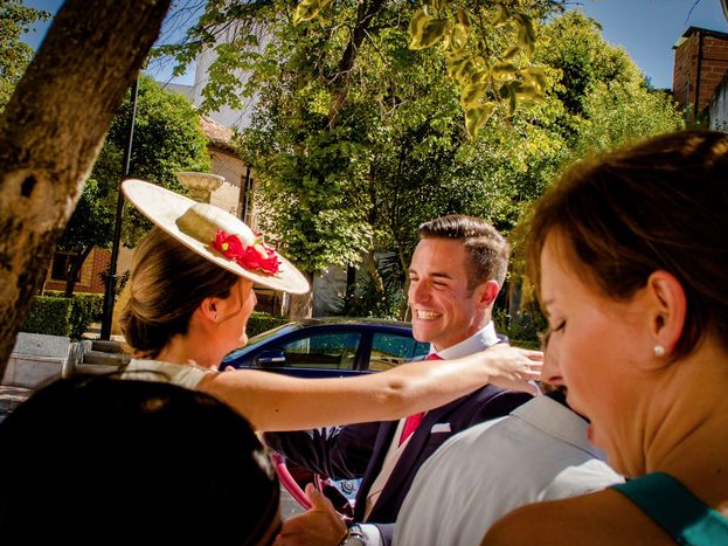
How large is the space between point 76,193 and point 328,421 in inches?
37.5

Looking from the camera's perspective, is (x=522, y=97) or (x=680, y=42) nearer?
(x=522, y=97)

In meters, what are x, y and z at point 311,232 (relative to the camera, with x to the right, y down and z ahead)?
(-1.07, -0.83, 13.30)

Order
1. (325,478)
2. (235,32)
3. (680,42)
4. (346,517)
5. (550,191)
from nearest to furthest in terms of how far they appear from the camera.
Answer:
(550,191)
(346,517)
(325,478)
(235,32)
(680,42)

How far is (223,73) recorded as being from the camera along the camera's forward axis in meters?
12.3

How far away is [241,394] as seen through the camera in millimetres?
1704

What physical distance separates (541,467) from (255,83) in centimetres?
1270

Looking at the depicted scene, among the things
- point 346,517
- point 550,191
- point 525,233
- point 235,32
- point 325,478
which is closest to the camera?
point 550,191

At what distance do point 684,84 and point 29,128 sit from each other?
3045 centimetres

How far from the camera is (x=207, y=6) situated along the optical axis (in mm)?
12011

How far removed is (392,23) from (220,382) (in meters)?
12.3

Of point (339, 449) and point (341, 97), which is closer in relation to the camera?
point (339, 449)

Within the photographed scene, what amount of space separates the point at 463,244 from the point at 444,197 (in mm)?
14007

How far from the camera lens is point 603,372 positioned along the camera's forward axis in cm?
99

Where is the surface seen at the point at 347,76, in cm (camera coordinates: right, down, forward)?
(-31, -374, 1242)

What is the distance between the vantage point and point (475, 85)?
8.73ft

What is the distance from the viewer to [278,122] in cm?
1488

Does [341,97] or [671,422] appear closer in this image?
[671,422]

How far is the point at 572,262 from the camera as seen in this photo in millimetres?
1044

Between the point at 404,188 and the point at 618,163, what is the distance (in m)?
15.9

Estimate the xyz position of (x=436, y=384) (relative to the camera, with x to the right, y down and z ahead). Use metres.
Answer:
(0.21, 0.31, 1.85)

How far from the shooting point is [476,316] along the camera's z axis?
2872 millimetres

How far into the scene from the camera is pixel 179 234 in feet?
6.36
